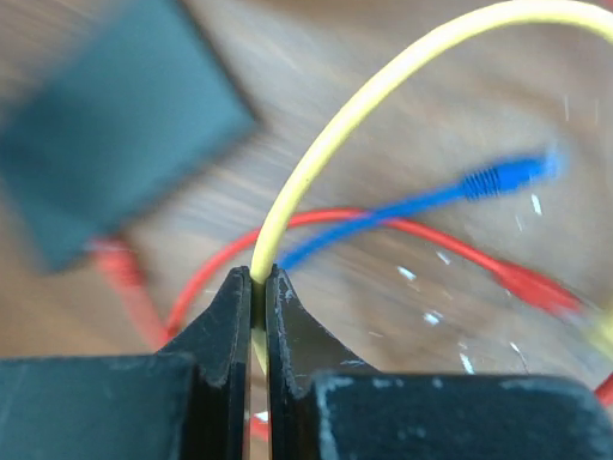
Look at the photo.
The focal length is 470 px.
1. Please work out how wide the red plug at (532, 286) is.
I'd say 15 mm.
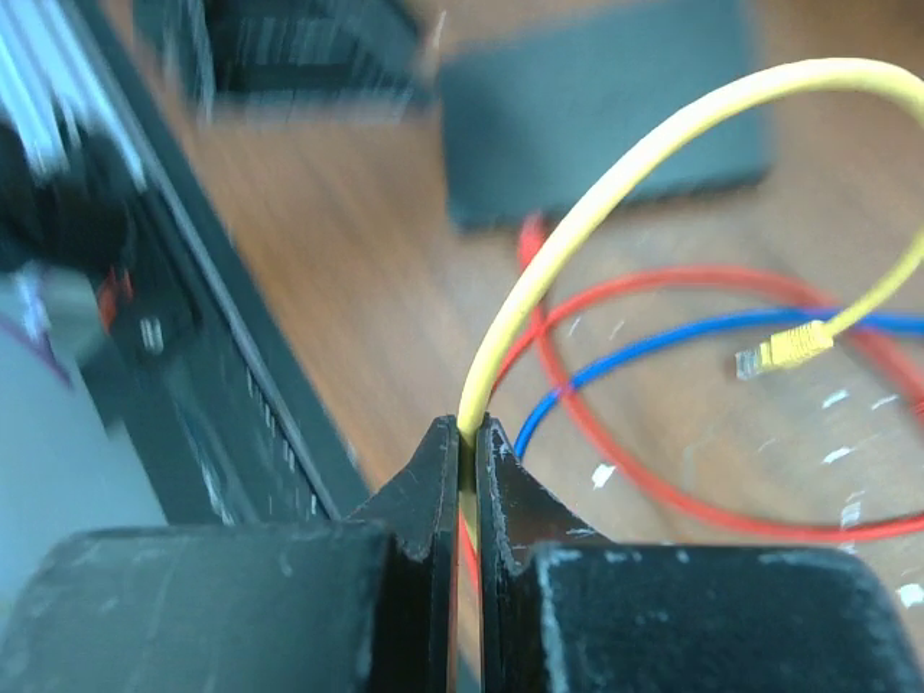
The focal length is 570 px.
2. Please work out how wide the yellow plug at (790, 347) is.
I'd say 17 mm.
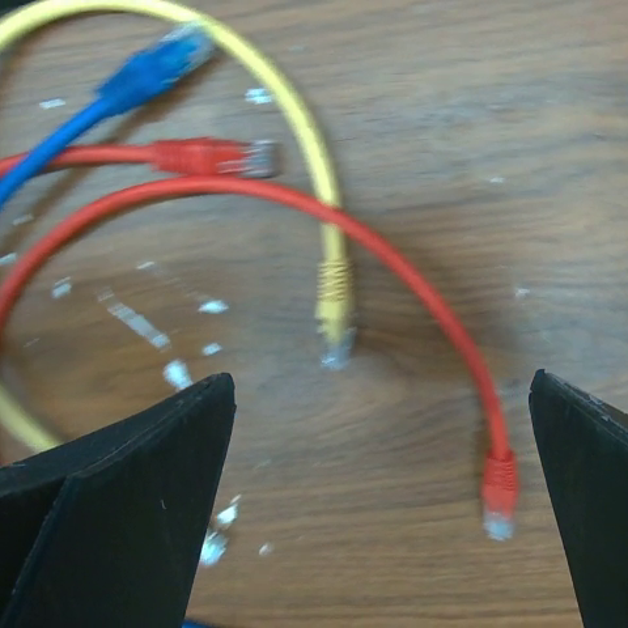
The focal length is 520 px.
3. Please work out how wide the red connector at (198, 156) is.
I'd say 12 mm.
